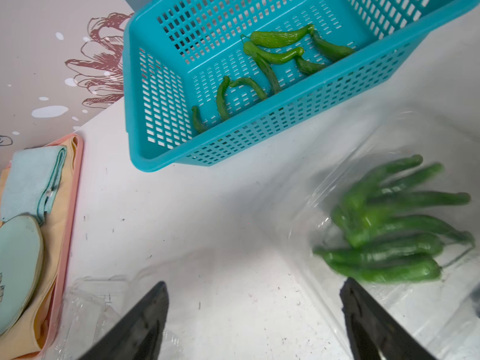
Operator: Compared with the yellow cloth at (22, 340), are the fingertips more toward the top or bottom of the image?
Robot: top
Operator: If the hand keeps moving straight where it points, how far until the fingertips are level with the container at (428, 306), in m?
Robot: 0.052
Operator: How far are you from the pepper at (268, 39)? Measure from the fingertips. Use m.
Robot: 0.334
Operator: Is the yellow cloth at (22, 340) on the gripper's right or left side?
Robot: left
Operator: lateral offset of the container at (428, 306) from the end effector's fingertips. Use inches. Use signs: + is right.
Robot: 6.5
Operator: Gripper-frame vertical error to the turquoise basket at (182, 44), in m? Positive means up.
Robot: 0.122
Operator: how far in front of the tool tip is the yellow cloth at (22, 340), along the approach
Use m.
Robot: 0.106
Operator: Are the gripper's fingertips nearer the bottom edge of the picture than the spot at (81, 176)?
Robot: yes
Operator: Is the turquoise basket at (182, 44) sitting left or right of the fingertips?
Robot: left
